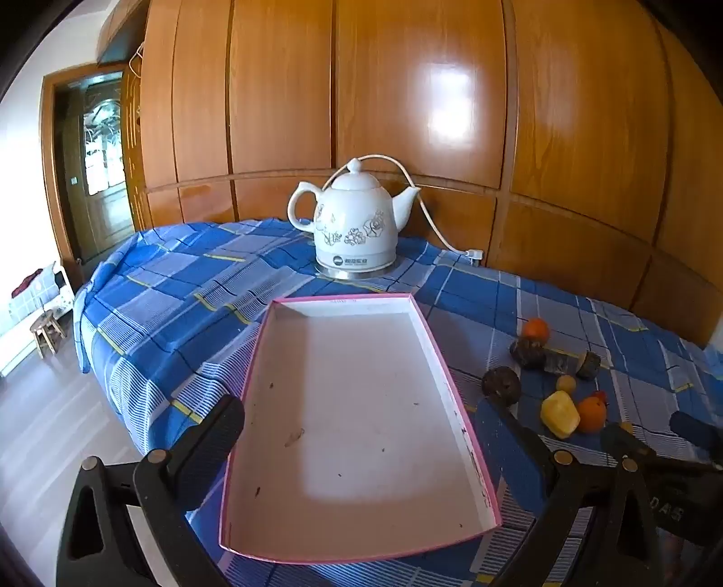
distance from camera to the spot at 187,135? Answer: 713mm
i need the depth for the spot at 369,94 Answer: 458mm
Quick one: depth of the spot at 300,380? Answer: 277mm
